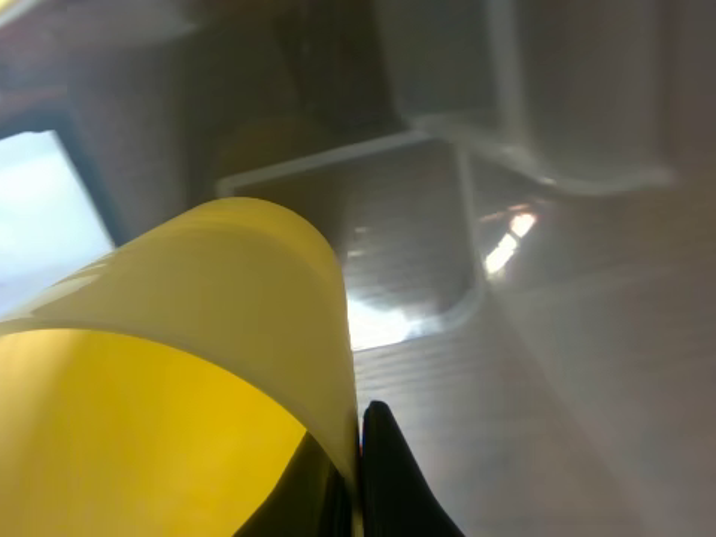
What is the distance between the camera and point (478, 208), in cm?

15.5 cm.

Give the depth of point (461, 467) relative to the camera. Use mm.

204 mm.

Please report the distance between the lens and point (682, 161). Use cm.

15.0 cm.

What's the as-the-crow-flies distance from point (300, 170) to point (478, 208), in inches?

2.3 in.

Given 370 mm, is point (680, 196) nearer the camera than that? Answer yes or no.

Yes.

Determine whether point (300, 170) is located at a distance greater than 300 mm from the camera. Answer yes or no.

No.

